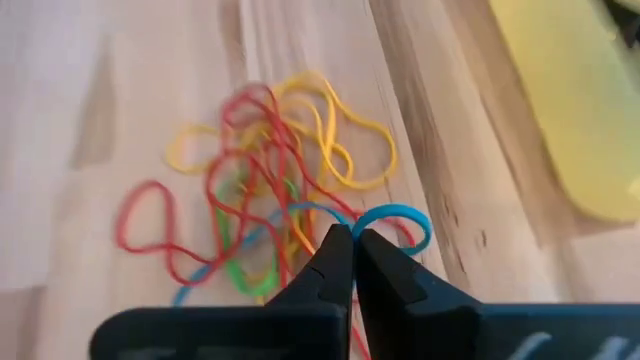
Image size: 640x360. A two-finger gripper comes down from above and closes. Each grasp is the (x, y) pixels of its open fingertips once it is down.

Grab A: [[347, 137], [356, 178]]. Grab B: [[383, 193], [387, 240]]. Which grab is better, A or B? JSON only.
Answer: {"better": "B", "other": "misses"}

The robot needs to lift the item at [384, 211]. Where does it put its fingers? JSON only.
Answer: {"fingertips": [[383, 192], [389, 240]]}

